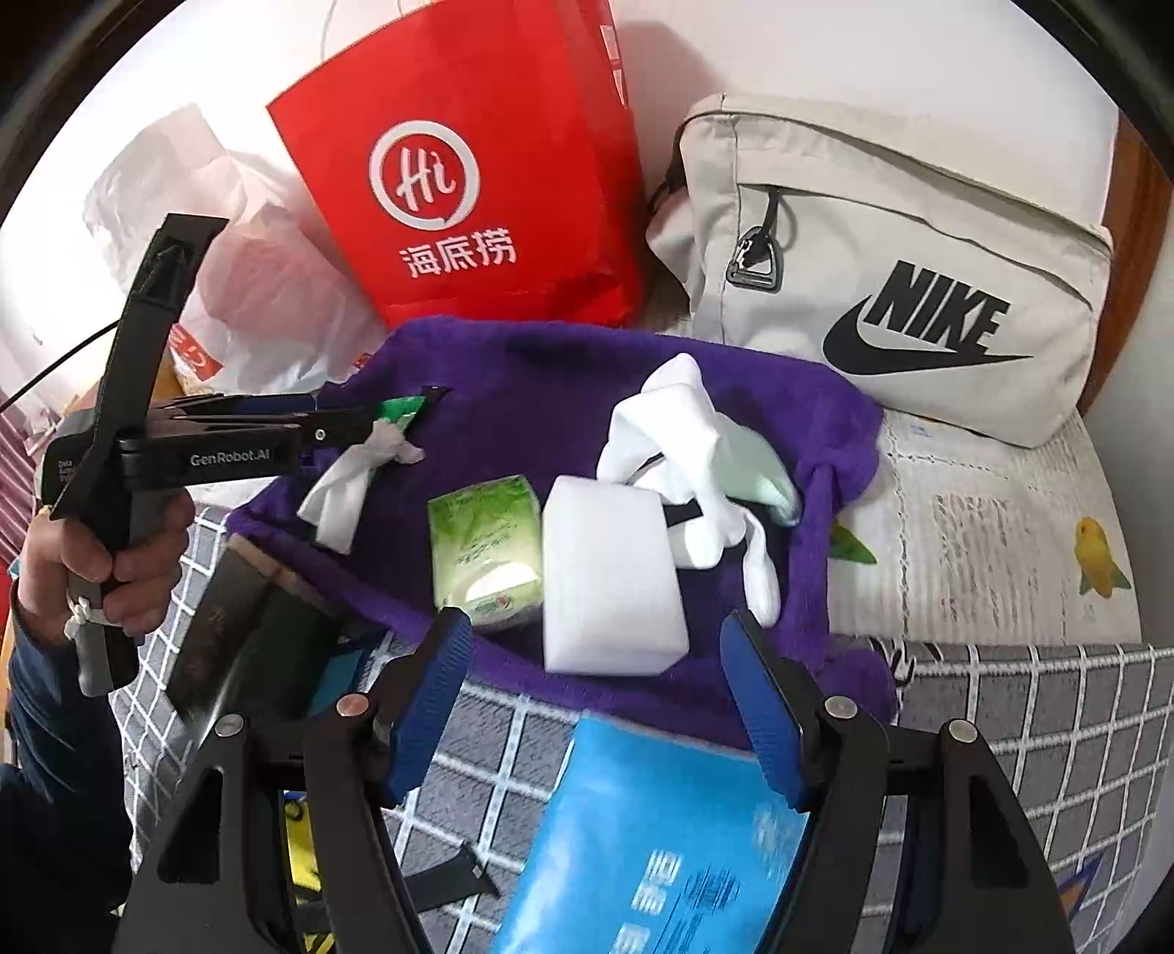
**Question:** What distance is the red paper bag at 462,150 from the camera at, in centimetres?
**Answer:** 20.4 cm.

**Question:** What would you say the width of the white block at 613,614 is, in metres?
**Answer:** 0.055 m.

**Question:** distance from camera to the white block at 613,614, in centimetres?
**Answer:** 16.4 cm.

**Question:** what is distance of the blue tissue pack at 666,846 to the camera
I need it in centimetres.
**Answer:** 10.7 cm.

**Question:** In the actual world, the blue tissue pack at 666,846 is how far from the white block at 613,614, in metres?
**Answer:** 0.087 m.

